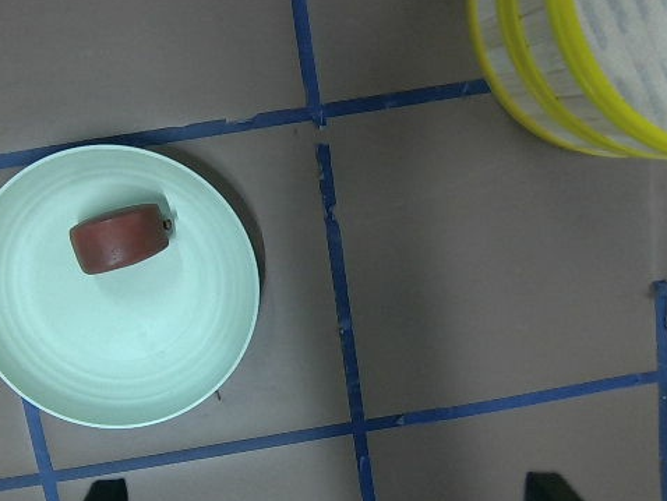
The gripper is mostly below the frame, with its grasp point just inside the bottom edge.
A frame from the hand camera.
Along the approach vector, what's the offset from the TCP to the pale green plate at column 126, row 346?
313 millimeters along the approach axis.
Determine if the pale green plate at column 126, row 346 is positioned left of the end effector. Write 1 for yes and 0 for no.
1
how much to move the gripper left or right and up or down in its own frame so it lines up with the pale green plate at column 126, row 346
You'd move 120 millimeters left and 38 millimeters down.
